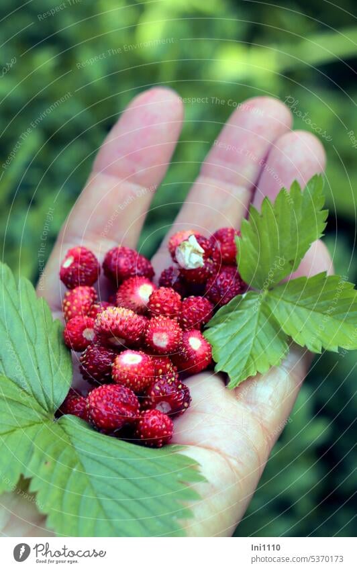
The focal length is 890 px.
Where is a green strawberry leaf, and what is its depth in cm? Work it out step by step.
Location: (109, 483)
Edge pixels: (29, 465), (196, 497)
Size in the image = √((196 - 29)² + (497 - 465)²) = 170 px
Physical size ≈ 4.5 cm
Depth = focal length × physical size / size in the image = 890 × 4.5 / 170 = 23.6 cm
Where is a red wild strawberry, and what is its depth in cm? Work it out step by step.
Location: (112, 407)
Edge pixels: (88, 410), (138, 403)
Size in the image = √((138 - 88)² + (410 - 403)²) = 50 px
Physical size ≈ 1.4 cm
Depth = focal length × physical size / size in the image = 890 × 1.4 / 50 = 24.9 cm
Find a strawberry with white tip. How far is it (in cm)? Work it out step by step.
Location: (133, 370)
Edge pixels: (113, 362), (152, 378)
Size in the image = √((152 - 113)² + (378 - 362)²) = 42 px
Physical size ≈ 1.2 cm
Depth = focal length × physical size / size in the image = 890 × 1.2 / 42 = 25.4 cm
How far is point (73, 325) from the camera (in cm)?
26.5
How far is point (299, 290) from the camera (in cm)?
27.6
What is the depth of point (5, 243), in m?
0.34
